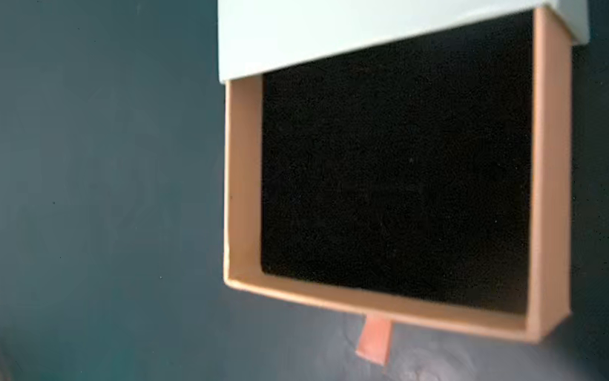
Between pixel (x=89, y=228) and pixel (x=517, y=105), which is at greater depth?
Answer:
Pixel (x=89, y=228).
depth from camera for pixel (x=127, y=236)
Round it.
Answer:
0.24 metres.
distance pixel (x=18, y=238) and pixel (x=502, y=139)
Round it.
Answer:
0.30 metres.
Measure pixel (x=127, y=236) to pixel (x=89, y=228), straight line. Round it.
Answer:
0.03 metres.
